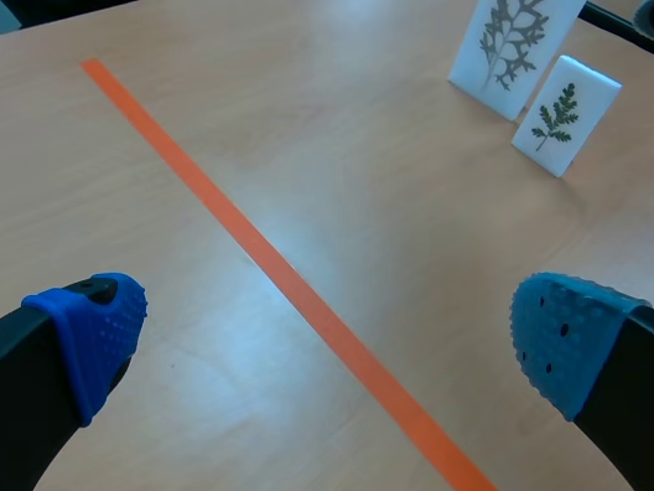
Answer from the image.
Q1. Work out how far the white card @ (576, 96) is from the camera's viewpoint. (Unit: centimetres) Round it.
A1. About 38 cm.

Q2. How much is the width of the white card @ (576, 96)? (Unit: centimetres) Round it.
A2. About 5 cm.

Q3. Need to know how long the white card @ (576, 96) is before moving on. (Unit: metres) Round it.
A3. About 0.09 m.

